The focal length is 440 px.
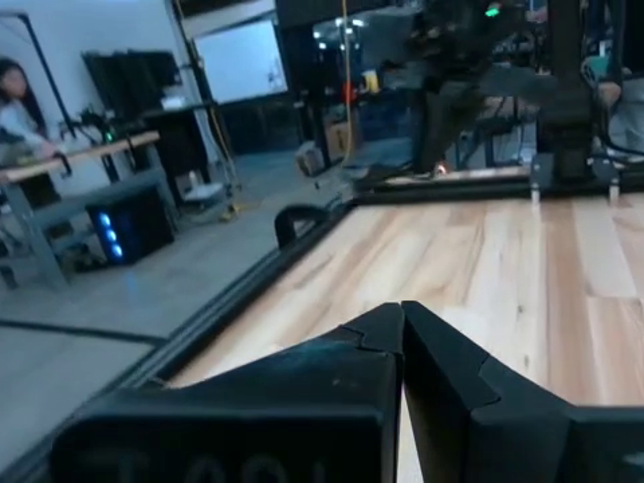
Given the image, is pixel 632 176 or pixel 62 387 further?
pixel 62 387

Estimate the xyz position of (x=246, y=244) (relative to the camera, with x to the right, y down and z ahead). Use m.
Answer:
(-0.548, 0.025, 3.252)

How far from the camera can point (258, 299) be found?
54.4 cm

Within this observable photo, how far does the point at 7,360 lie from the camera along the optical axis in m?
2.322

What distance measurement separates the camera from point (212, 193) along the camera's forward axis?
427.3 centimetres

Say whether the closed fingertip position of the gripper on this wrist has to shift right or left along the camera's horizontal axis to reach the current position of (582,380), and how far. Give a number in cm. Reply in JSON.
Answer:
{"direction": "right", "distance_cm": 18.0}

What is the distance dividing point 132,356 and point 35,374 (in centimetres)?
46.2

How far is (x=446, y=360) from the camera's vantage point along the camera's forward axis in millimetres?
71

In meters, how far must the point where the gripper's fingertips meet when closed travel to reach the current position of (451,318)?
0.337

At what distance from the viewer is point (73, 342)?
7.756ft

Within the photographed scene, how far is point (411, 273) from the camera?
1.728 feet

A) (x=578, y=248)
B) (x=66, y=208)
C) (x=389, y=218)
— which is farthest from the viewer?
(x=66, y=208)

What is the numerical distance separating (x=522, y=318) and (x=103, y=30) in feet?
16.633

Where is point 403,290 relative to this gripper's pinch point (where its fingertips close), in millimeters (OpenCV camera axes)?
(75, 36, 384)

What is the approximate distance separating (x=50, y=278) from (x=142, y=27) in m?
2.937

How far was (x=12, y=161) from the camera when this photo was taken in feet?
10.334

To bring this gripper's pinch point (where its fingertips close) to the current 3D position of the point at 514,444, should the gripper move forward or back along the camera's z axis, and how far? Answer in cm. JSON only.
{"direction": "back", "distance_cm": 6.6}

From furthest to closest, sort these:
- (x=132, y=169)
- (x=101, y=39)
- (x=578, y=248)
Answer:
(x=101, y=39), (x=132, y=169), (x=578, y=248)

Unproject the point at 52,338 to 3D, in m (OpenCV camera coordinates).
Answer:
(-1.447, 0.527, 2.448)

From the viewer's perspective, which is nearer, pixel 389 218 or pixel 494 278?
pixel 494 278

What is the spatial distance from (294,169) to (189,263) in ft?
8.038

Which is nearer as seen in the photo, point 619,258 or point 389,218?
point 619,258

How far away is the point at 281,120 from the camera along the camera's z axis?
5.147 metres

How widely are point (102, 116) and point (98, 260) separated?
3.959ft

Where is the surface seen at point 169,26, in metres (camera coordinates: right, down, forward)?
(-1.649, -2.350, 4.878)

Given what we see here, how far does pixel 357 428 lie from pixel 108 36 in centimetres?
525.4

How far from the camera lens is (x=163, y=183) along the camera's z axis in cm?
369.4
